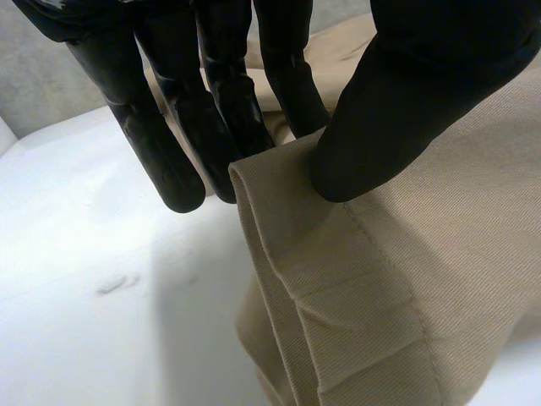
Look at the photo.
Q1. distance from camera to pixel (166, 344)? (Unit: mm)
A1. 155

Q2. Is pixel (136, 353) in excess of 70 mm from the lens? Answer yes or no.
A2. yes

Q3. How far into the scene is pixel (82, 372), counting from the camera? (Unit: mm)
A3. 154

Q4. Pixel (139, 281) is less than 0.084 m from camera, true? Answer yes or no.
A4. no

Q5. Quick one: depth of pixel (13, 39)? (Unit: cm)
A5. 57.4

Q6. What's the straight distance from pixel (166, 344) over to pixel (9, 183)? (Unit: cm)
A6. 41.8

